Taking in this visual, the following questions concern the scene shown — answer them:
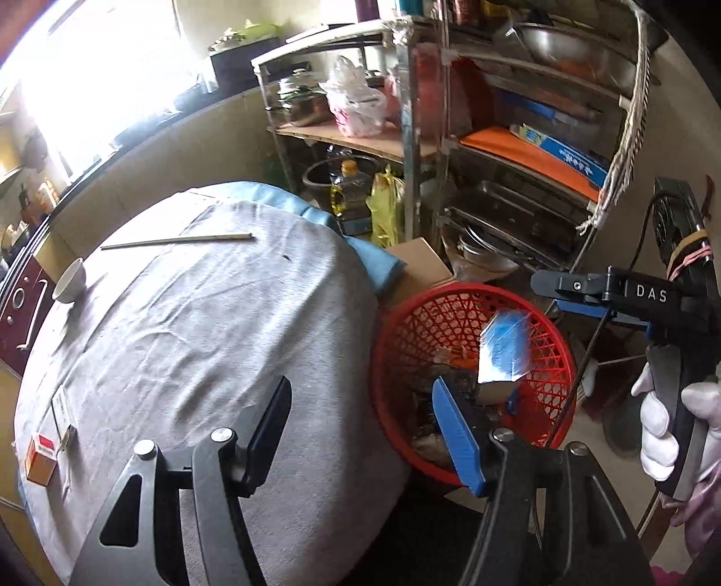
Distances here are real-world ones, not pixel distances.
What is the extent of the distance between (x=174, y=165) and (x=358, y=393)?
1.54 m

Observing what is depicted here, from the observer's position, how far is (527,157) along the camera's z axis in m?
0.37

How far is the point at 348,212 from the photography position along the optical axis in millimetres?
879

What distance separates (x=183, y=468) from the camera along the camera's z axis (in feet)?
0.20

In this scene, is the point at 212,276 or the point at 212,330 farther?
the point at 212,276

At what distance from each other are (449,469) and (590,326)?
87.0cm

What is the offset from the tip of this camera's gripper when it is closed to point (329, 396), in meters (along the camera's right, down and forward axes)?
(-0.024, 0.035, 0.083)

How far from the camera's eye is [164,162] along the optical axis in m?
1.02

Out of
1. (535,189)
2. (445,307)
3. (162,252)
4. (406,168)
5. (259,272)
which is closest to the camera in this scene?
(259,272)

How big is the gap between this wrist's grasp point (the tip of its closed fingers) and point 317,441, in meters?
0.10

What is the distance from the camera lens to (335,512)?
16.3 cm

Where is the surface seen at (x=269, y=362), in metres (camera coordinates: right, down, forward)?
(-0.081, 0.047, 0.235)

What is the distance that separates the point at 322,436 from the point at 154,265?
401mm

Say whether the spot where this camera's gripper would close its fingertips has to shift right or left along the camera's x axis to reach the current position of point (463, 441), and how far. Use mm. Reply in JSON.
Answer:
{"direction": "right", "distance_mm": 34}

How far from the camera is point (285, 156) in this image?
931 mm

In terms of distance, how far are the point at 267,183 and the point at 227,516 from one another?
5.674 feet

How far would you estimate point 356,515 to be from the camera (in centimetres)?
16.8

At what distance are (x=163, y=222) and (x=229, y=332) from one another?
0.40m

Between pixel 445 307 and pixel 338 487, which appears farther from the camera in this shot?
pixel 445 307

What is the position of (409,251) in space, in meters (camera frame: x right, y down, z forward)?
(0.102, -0.120, 0.555)

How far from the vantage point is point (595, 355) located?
0.65 m

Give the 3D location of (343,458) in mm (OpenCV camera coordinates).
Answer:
(-12, 111, 186)

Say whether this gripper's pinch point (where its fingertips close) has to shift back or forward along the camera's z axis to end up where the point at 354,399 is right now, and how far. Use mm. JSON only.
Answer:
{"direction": "forward", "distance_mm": 86}

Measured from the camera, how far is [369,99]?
1.614ft

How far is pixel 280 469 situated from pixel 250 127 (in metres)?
1.62

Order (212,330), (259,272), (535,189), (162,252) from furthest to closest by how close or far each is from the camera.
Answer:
1. (535,189)
2. (162,252)
3. (259,272)
4. (212,330)
